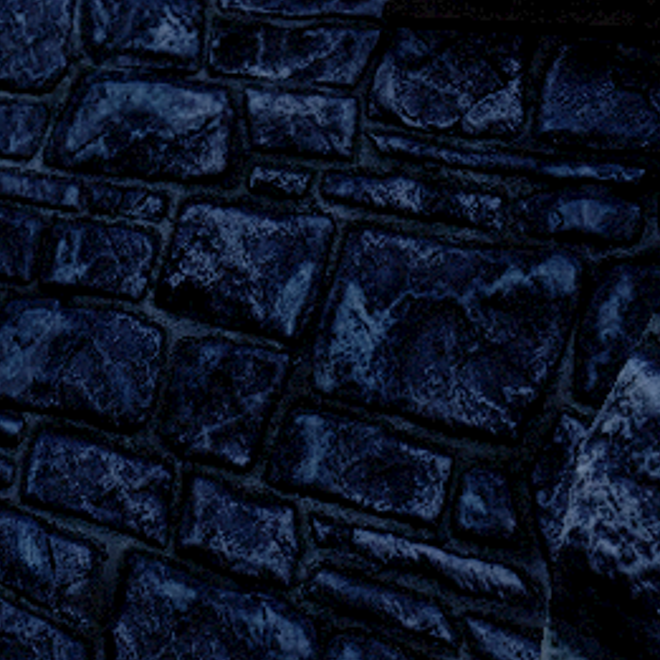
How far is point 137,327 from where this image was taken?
4.25 meters

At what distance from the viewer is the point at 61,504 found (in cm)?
437

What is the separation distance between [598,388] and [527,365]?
30 centimetres

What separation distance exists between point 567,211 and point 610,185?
8.0 inches

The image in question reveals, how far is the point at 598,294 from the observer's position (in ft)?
10.4

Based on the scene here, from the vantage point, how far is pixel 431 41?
3.61m

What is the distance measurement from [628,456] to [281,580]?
8.07 ft

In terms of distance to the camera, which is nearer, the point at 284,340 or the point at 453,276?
the point at 453,276

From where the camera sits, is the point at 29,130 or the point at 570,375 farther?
the point at 29,130

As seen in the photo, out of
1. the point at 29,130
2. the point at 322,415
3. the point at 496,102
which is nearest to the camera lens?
the point at 496,102

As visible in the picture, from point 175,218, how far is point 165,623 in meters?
1.93

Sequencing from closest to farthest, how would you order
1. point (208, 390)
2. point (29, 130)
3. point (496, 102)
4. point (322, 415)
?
point (496, 102) < point (322, 415) < point (208, 390) < point (29, 130)

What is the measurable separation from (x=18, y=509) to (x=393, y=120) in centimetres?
277

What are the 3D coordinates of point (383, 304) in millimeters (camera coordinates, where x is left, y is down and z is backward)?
(-253, -118, -3612)

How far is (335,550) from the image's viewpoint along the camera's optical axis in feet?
11.9

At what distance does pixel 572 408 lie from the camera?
10.4ft

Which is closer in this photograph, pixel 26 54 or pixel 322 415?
pixel 322 415

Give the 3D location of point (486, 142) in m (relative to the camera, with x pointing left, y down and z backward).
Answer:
(-0.70, -0.82, -3.44)

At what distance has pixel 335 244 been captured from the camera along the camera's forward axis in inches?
148

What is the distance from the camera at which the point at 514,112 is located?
134 inches

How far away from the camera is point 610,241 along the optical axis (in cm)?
315

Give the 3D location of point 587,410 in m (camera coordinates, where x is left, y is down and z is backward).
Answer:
(-1.04, 0.32, -3.14)

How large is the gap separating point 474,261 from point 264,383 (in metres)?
1.15
